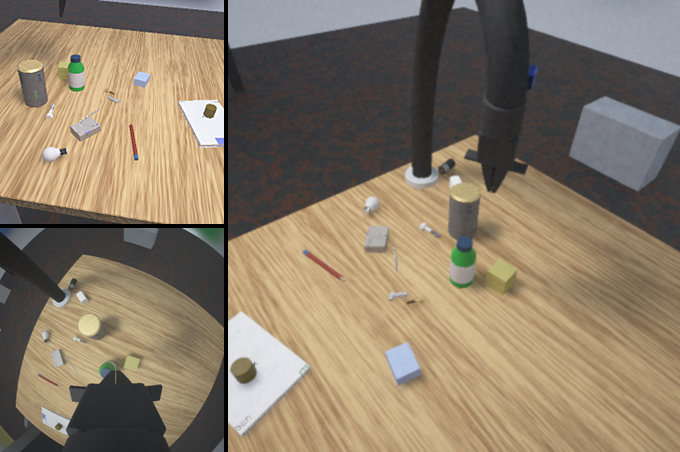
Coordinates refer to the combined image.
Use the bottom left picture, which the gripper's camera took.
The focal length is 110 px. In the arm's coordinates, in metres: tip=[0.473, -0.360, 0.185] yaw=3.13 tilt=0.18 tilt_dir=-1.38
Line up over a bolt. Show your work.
Bolt: at (80, 340)
Spot straight below the gripper: (117, 359)
Offset right in the image ≈ -0.139 m
Offset up in the image ≈ 0.070 m
Image right, in the arm's axes = (cos(yaw), sin(yaw)) = (cos(3.13), sin(3.13)) = (-1.000, 0.012)
Image up, in the arm's axes = (-sin(yaw), cos(yaw)) = (-0.012, -1.000)
Move = offset right * image right + offset up * image up = -0.139 * (-1.000, 0.012) + 0.070 * (-0.012, -1.000) = (0.138, -0.072) m
Goal = tip + move = (0.473, -0.360) + (0.138, -0.072) = (0.611, -0.432) m
Distance to move = sqrt(0.138^2 + (-0.072)^2) = 0.156 m
Already lined up (within 0.02 m)? 0.156 >= 0.02, so no
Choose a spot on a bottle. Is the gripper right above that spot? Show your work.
Bottle: at (106, 369)
Spot straight below the gripper: (117, 359)
Offset right in the image ≈ -0.028 m
Offset up in the image ≈ -0.018 m
Image right, in the arm's axes = (cos(yaw), sin(yaw)) = (cos(3.13), sin(3.13)) = (-1.000, 0.012)
Image up, in the arm's axes = (-sin(yaw), cos(yaw)) = (-0.012, -1.000)
Move = offset right * image right + offset up * image up = -0.028 * (-1.000, 0.012) + (-0.018) * (-0.012, -1.000) = (0.028, 0.018) m
Goal = tip + move = (0.473, -0.360) + (0.028, 0.018) = (0.501, -0.342) m
Distance to move = sqrt(0.028^2 + 0.018^2) = 0.033 m
Lined up (within 0.02 m)? 0.033 >= 0.02, so no
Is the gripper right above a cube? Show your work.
Cube: at (131, 363)
Spot straight below the gripper: (117, 359)
Offset right in the image ≈ 0.045 m
Offset up in the image ≈ -0.009 m
Image right, in the arm's axes = (cos(yaw), sin(yaw)) = (cos(3.13), sin(3.13)) = (-1.000, 0.012)
Image up, in the arm's axes = (-sin(yaw), cos(yaw)) = (-0.012, -1.000)
Move = offset right * image right + offset up * image up = 0.045 * (-1.000, 0.012) + (-0.009) * (-0.012, -1.000) = (-0.045, 0.010) m
Goal = tip + move = (0.473, -0.360) + (-0.045, 0.010) = (0.428, -0.350) m
Distance to move = sqrt((-0.045)^2 + 0.010^2) = 0.046 m
Lined up (within 0.02 m)? 0.046 >= 0.02, so no
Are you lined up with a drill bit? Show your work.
Drill bit: at (72, 366)
Spot straight below the gripper: (117, 359)
Offset right in the image ≈ -0.178 m
Offset up in the image ≈ -0.031 m
Image right, in the arm's axes = (cos(yaw), sin(yaw)) = (cos(3.13), sin(3.13)) = (-1.000, 0.012)
Image up, in the arm's axes = (-sin(yaw), cos(yaw)) = (-0.012, -1.000)
Move = offset right * image right + offset up * image up = -0.178 * (-1.000, 0.012) + (-0.031) * (-0.012, -1.000) = (0.178, 0.029) m
Goal = tip + move = (0.473, -0.360) + (0.178, 0.029) = (0.651, -0.331) m
Distance to move = sqrt(0.178^2 + 0.029^2) = 0.180 m
Lined up (within 0.02 m)? 0.180 >= 0.02, so no
